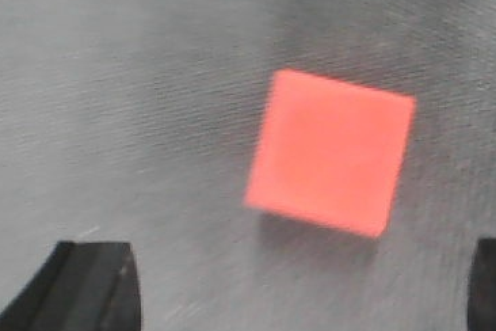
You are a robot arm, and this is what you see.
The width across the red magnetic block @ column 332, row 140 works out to 3 cm.
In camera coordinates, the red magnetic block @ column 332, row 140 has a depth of 16 cm.
